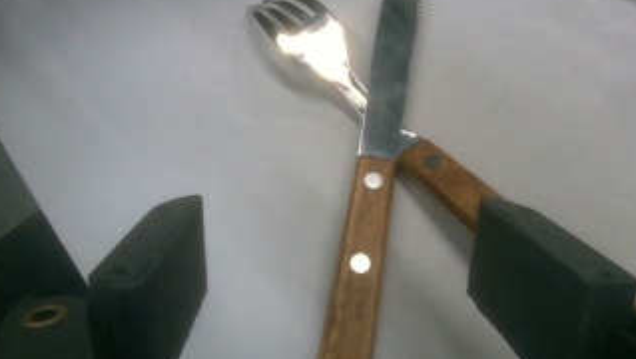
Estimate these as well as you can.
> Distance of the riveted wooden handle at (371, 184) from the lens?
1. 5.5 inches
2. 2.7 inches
1. 5.5 inches
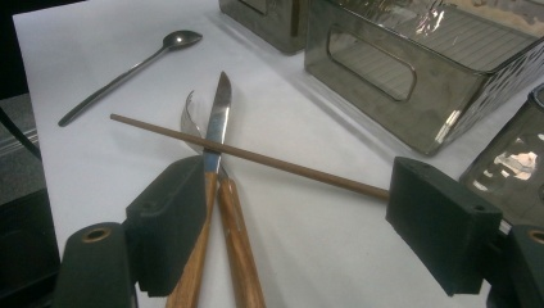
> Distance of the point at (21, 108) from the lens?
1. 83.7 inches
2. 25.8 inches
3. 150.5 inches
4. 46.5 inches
4. 46.5 inches
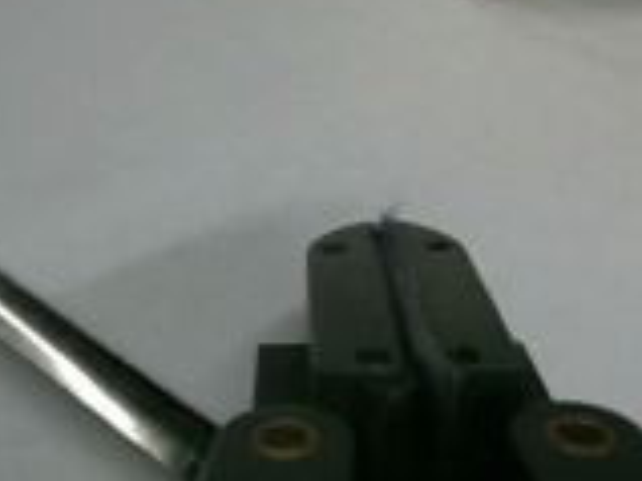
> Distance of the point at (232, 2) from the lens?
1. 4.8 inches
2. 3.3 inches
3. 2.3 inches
1. 4.8 inches
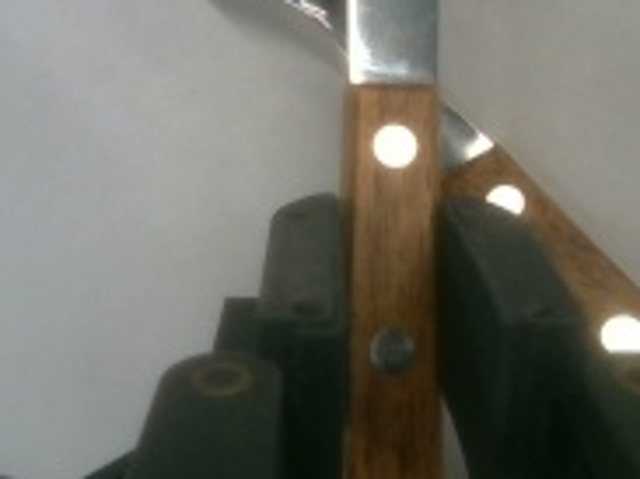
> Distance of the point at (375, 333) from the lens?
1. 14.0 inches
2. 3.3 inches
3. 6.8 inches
2. 3.3 inches
